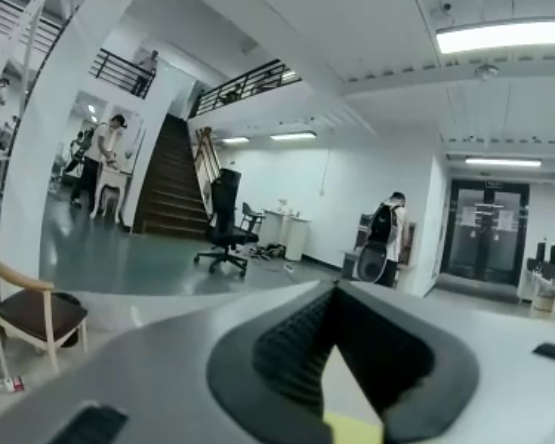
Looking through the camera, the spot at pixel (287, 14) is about 55.9in away.
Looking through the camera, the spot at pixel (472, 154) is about 99.6in away.
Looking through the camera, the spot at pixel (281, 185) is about 172.1in away.
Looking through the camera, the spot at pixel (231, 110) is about 154.6in away.
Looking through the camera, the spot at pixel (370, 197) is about 122.5in away.
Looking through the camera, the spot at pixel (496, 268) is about 129.6in away.
